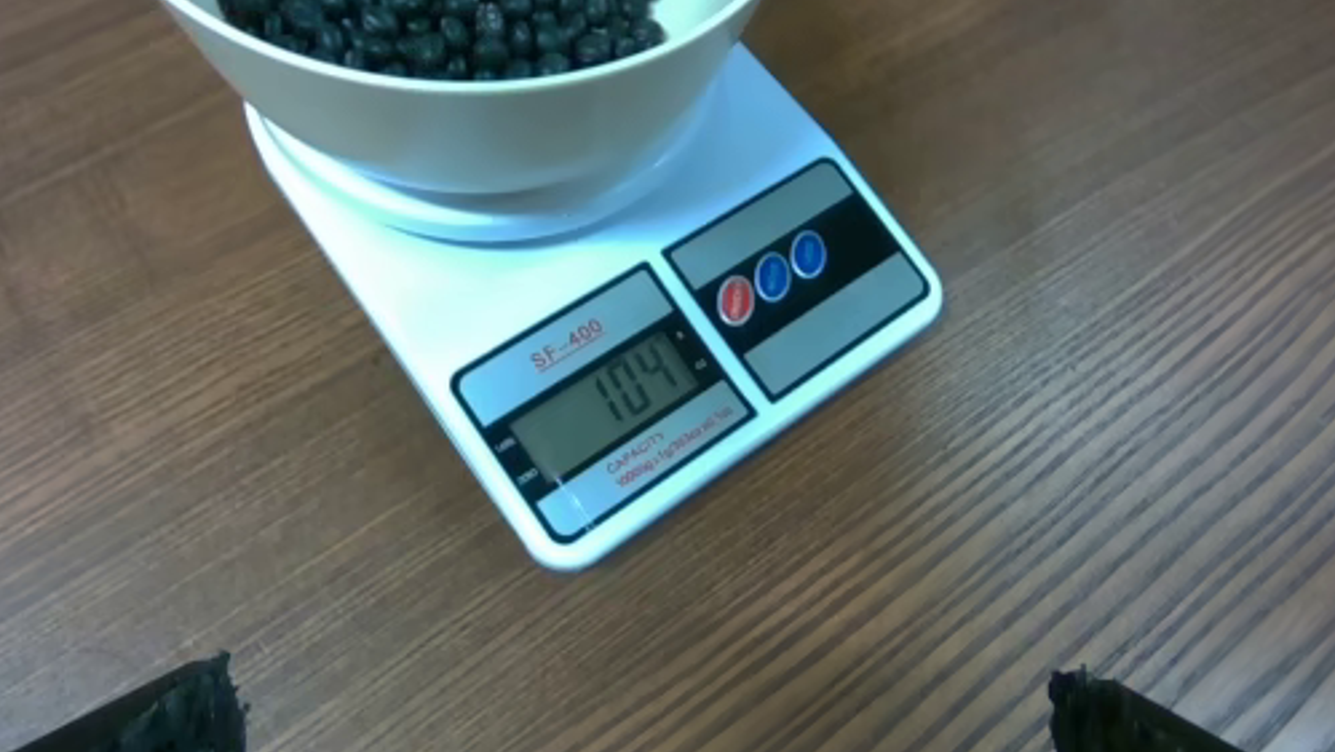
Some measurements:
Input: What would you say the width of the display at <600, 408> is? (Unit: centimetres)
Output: About 2.0 cm across.
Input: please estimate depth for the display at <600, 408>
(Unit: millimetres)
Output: Its depth is about 240 mm.
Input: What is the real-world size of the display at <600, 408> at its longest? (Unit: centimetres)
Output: 5.0 cm end to end.
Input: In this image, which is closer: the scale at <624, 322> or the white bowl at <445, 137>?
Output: The white bowl is closest.
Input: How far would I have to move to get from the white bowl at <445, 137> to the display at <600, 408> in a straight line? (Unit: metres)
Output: Roughly 0.084 m in a straight line.
